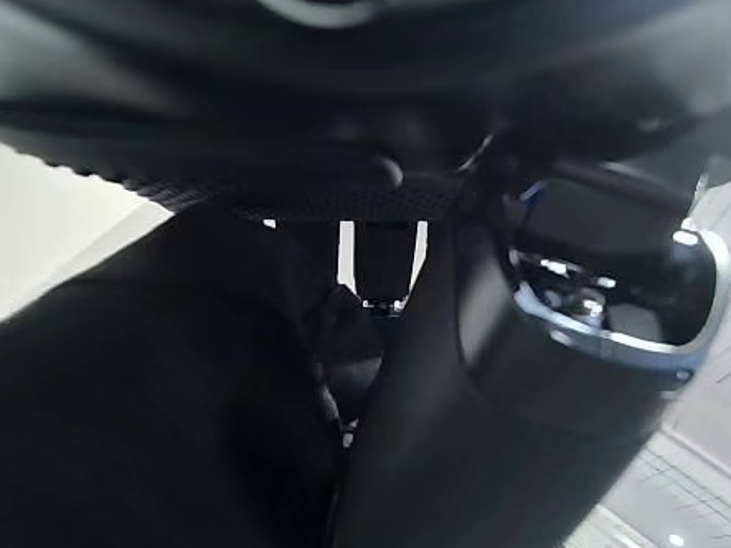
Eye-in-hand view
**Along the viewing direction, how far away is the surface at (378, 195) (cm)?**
about 7.5 cm

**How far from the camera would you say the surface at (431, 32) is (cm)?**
about 5.5 cm

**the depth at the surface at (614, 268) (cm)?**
about 6.5 cm

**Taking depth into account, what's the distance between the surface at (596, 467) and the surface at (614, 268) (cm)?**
about 2.6 cm

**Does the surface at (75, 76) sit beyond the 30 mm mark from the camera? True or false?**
true

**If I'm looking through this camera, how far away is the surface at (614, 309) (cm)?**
about 6.2 cm

